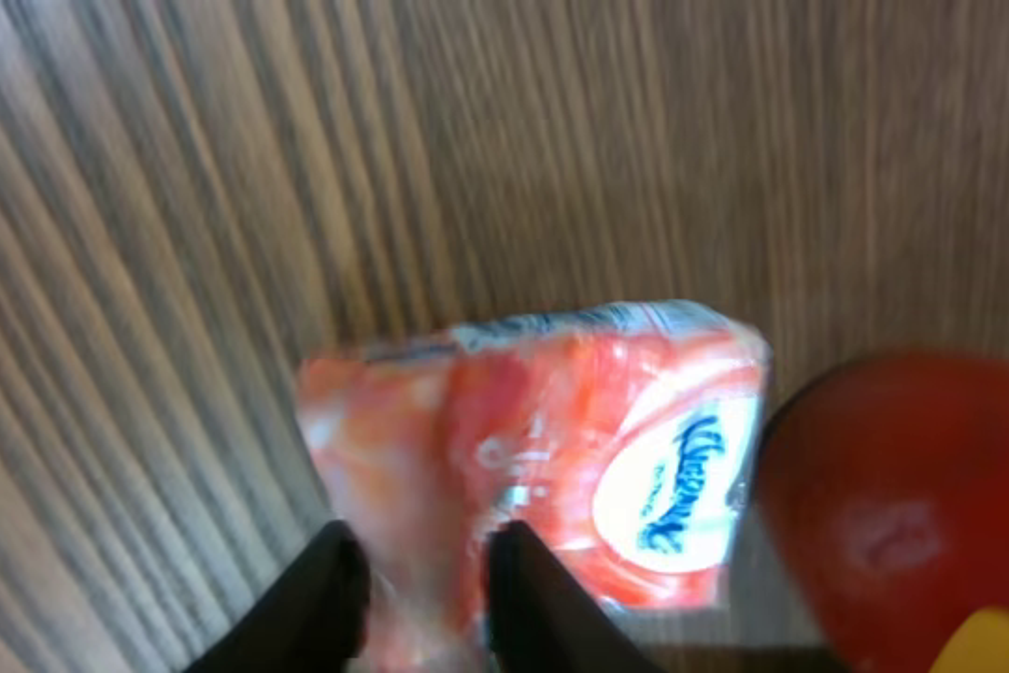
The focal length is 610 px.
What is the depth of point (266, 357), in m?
0.115
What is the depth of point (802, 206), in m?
0.111
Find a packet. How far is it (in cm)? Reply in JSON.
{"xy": [565, 421], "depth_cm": 9.0}
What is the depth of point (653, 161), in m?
0.106
